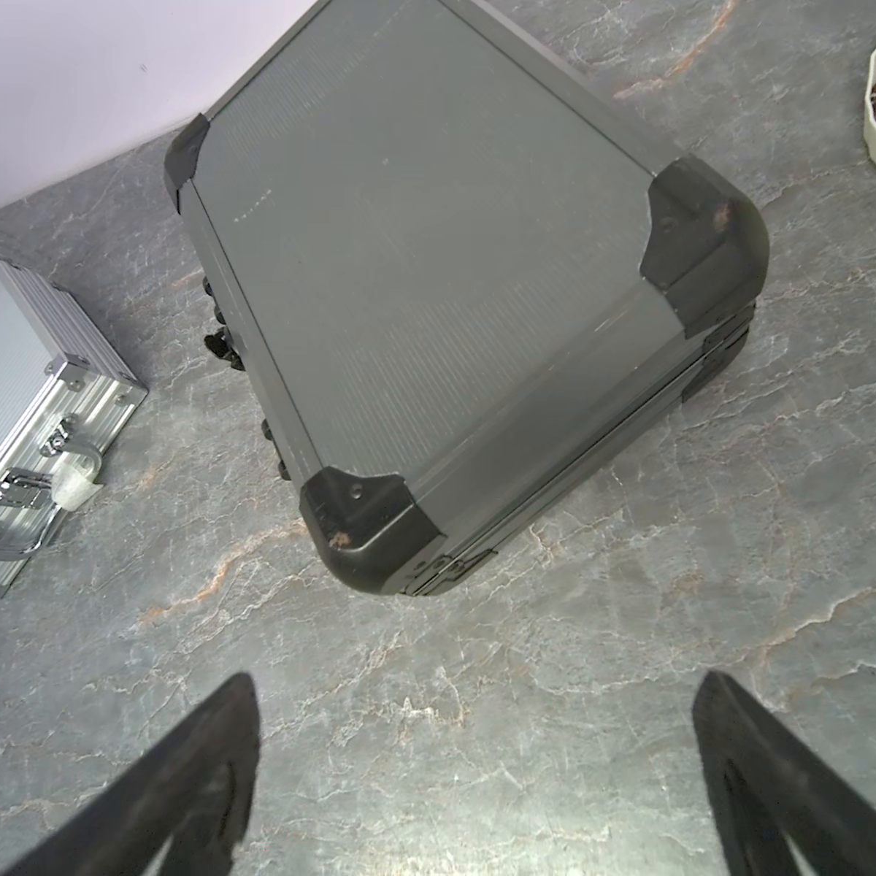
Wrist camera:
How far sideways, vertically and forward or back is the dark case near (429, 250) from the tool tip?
0.022 m to the left, 0.055 m up, 0.167 m forward

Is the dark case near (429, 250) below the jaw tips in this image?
no

